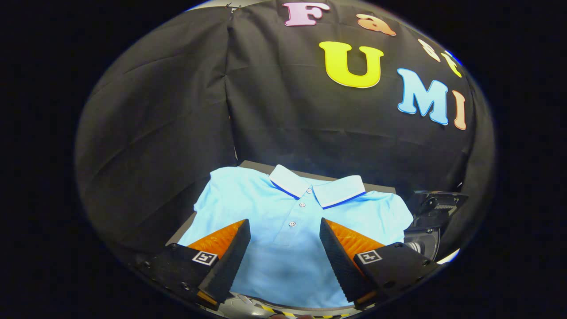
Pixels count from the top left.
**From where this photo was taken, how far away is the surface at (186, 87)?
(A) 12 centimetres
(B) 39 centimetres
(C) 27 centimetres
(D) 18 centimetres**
B

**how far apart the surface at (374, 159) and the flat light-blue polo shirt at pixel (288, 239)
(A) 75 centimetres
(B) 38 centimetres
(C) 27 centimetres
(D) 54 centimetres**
A

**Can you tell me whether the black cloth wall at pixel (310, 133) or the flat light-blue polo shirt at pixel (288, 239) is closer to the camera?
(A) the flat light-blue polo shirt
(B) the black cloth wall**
A

